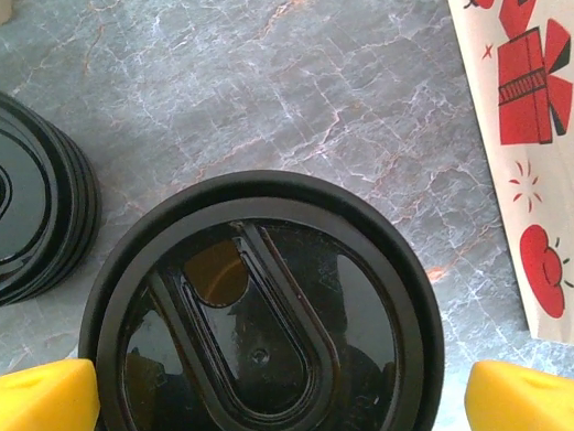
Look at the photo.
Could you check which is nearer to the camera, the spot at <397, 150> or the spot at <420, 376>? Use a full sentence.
Comparing how far the spot at <397, 150> and the spot at <420, 376> are from the camera, the nearer is the spot at <420, 376>.
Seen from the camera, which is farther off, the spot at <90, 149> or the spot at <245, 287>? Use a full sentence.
When the spot at <90, 149> and the spot at <245, 287> are compared by camera distance, the farther is the spot at <90, 149>.
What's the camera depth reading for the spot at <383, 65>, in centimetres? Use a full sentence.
In this image, the depth of the spot at <383, 65> is roughly 23.5 centimeters.
